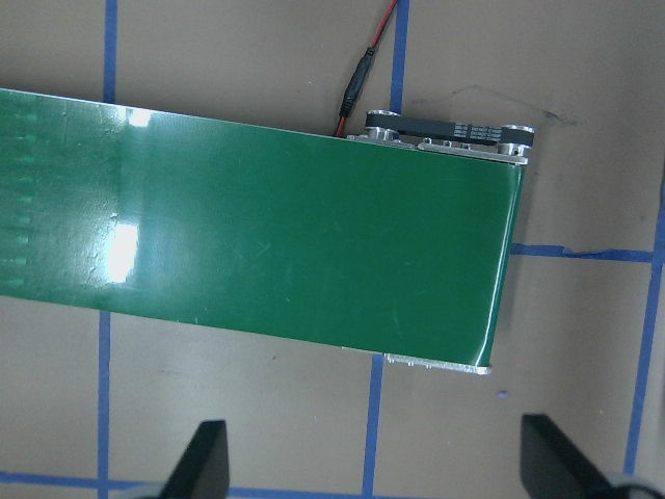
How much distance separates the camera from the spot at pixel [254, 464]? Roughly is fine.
Approximately 0.44 m.
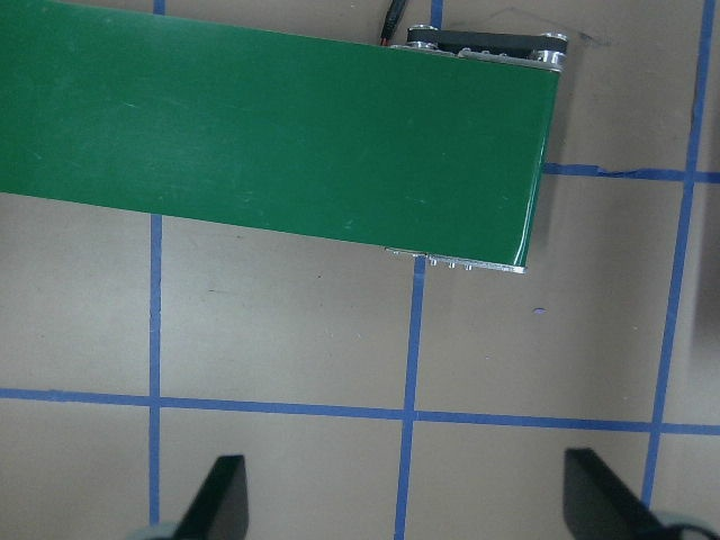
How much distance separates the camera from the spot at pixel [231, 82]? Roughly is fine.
Approximately 0.40 m.
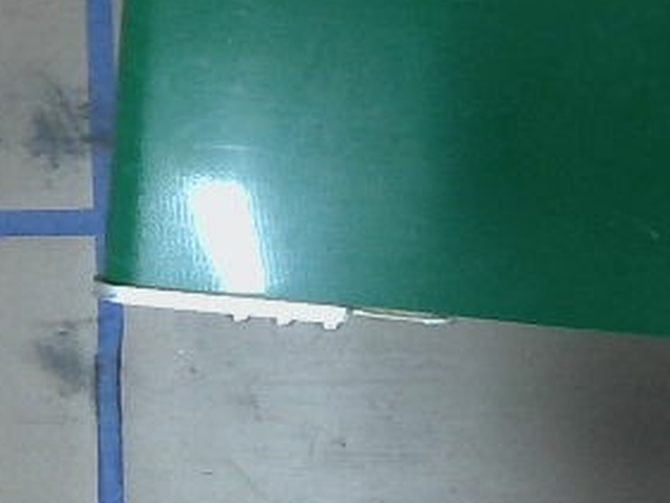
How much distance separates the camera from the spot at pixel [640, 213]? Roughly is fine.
Approximately 0.33 m.
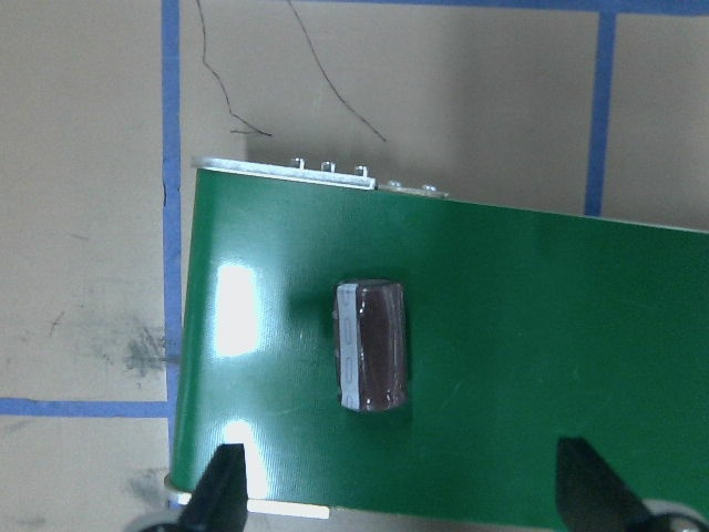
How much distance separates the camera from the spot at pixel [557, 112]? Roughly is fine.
Approximately 0.29 m.
